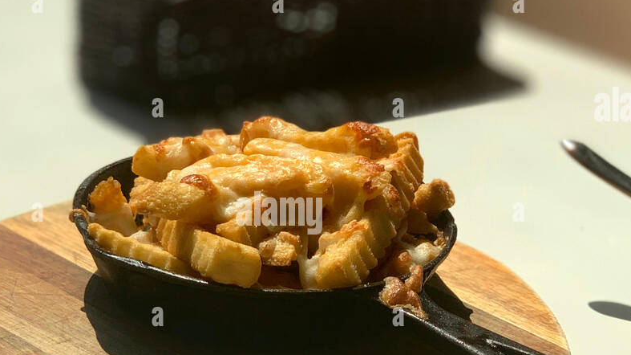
Q1. Pick the farther one: the cast iron skillet at (331, 316) or the dark wicker basket at (256, 46).
A1. The dark wicker basket

Q2. Pick the farther one: point (175, 34) or point (238, 310).
A2. Point (175, 34)

Q3. Does point (38, 260) fall at a range of less than 300 millimeters from the camera? True or false?
A3. False

Q4. If I'm looking through this camera, how far away is point (82, 332), in mm?
A4. Around 720 millimeters

